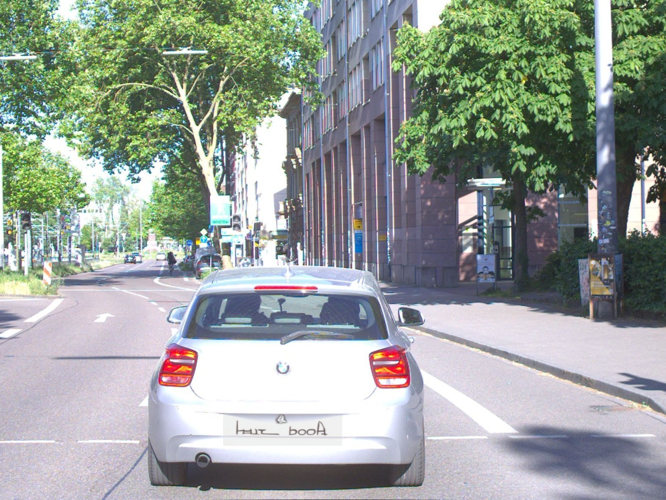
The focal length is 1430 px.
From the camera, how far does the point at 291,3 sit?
75.7 meters

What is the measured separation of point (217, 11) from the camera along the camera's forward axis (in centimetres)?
7751

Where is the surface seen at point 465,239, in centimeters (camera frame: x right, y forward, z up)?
(483, 5210, 38)

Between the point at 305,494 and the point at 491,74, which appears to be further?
the point at 491,74

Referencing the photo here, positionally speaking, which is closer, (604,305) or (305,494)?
(305,494)

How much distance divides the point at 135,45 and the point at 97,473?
63.7 metres

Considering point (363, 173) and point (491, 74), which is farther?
point (363, 173)

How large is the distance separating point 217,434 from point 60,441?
3.98 metres

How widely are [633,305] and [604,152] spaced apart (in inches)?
136

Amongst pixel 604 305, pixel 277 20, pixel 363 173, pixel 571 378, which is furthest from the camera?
pixel 363 173

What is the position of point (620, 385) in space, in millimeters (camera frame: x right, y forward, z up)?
(3184, 15863, -1493)

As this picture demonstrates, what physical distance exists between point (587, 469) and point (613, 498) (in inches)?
48.4

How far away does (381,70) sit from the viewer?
6896cm

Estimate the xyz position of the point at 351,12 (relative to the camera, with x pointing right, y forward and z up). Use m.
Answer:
(0.98, 78.09, 12.92)

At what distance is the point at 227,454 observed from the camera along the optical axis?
8179 millimetres

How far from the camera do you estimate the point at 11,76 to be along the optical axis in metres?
52.4

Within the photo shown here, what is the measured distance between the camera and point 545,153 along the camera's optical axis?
30.6m

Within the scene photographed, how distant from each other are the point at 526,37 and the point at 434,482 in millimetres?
21928

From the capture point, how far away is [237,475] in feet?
27.0

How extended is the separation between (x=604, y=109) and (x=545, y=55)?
166 cm

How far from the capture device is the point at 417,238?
56.0 meters

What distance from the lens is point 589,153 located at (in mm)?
34661

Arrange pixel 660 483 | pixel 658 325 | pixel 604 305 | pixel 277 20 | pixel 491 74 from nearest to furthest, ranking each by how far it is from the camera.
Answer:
1. pixel 660 483
2. pixel 658 325
3. pixel 604 305
4. pixel 491 74
5. pixel 277 20
